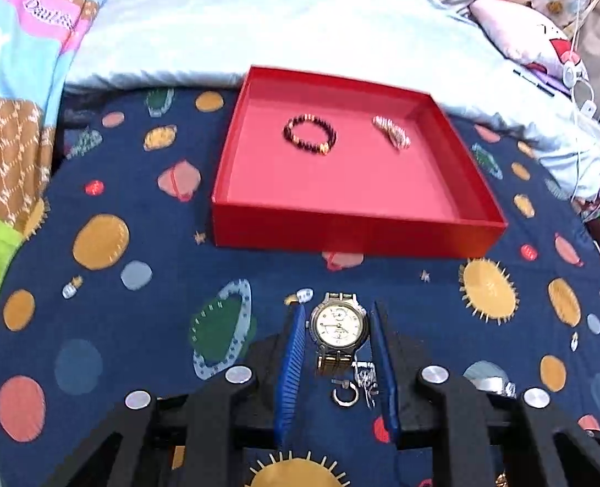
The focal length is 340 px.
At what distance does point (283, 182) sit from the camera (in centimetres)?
31.6

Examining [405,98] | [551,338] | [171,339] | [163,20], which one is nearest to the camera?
[171,339]

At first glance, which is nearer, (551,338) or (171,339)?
(171,339)

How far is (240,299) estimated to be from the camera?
0.239 m

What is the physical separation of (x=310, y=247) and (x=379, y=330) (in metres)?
0.163

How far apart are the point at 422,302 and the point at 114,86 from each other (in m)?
0.436

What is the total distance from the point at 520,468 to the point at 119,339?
0.231 meters

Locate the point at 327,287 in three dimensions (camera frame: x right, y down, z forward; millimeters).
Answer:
(20, 33, 253)

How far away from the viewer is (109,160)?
0.306 metres

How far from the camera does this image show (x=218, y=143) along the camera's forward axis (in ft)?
1.125

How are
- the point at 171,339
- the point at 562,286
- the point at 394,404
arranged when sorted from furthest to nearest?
1. the point at 562,286
2. the point at 171,339
3. the point at 394,404

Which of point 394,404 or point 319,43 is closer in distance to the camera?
point 394,404

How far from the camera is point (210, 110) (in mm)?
379

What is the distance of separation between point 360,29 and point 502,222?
0.530 m

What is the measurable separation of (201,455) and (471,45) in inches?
40.79

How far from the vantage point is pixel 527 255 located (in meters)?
0.305

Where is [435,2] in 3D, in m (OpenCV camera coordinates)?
(0.456, -0.846, 0.896)

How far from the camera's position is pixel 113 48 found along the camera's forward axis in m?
0.382

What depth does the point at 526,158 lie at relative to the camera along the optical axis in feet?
1.448

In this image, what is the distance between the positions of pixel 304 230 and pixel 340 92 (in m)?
0.242

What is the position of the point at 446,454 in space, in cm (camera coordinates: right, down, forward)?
(2.7, 4.3, 5.3)

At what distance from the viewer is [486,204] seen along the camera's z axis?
0.280 m

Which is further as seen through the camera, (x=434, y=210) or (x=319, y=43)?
(x=319, y=43)
